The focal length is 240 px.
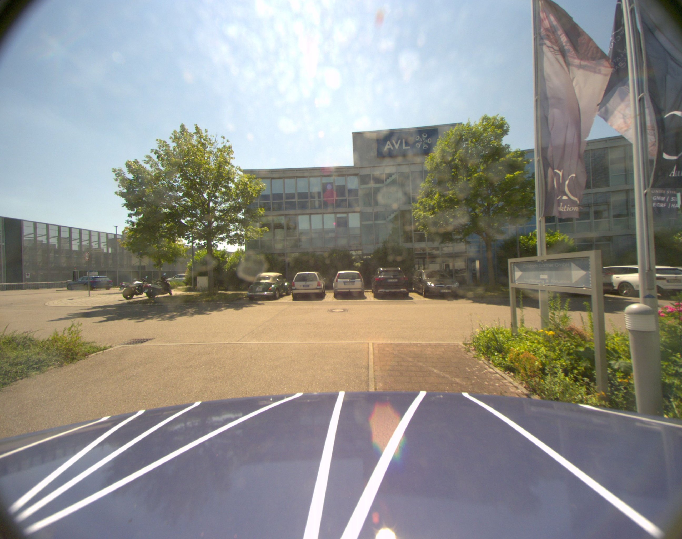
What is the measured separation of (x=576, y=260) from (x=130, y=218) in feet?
103

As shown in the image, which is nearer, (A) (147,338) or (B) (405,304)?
(A) (147,338)

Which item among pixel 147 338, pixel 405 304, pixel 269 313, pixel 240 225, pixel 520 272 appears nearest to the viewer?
pixel 520 272

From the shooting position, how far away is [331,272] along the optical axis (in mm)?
18780

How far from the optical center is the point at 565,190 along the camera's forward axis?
3.99m

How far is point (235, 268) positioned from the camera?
1870 cm

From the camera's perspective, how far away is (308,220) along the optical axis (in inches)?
905

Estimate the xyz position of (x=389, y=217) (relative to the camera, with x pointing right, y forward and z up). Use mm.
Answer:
(4478, 22769, 5156)

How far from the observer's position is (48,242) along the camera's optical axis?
33.1 meters

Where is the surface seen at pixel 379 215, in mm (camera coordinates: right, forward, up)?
(3811, 24587, 5795)

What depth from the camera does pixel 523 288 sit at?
146 inches

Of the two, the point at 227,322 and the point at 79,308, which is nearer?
the point at 227,322

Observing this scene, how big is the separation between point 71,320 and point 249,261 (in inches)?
439

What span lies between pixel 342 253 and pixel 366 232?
6155 millimetres

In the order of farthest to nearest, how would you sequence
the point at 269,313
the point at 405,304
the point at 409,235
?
the point at 409,235 > the point at 405,304 > the point at 269,313

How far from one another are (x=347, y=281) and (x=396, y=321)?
5.38 m

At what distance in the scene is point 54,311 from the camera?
1091 centimetres

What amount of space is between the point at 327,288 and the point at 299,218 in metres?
8.24

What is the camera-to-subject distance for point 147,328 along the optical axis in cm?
743

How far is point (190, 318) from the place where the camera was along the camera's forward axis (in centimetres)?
895

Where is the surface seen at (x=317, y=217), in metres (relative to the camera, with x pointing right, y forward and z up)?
(-2.35, 22.87, 5.19)

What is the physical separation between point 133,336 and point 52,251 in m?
44.2

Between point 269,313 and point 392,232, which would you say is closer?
point 269,313
